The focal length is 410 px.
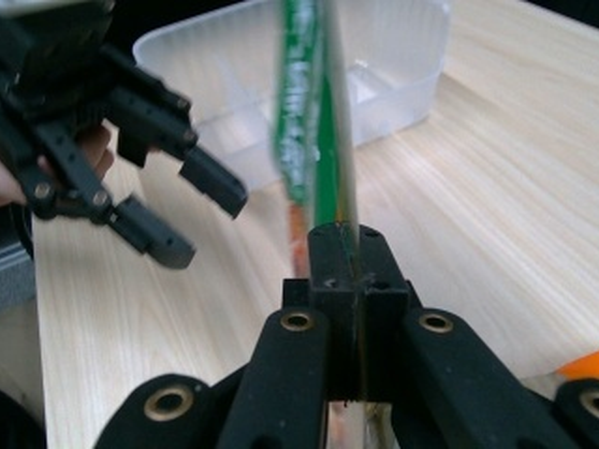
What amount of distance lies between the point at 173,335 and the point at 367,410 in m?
0.208

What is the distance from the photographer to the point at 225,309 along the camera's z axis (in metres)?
0.270

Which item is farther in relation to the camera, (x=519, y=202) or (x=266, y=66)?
(x=266, y=66)

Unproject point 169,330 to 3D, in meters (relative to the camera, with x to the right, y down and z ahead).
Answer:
(-0.085, 0.069, 0.265)

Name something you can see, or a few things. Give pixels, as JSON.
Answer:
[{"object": "bag", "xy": [313, 122]}]

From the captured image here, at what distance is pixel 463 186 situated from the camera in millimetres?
316

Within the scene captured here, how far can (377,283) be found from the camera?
0.076 metres

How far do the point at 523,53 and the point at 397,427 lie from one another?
477 millimetres

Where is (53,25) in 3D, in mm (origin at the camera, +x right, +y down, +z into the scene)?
(-106, -86, 174)

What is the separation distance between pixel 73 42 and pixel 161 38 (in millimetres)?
181

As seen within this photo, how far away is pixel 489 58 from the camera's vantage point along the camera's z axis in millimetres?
431

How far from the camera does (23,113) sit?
18.4 cm

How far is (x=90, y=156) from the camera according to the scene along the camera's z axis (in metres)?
0.232

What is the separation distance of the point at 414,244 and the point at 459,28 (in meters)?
0.335

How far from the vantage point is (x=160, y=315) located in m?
0.273

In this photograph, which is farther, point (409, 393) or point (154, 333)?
point (154, 333)

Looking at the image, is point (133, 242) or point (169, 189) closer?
point (133, 242)

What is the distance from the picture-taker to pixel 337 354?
7.7cm
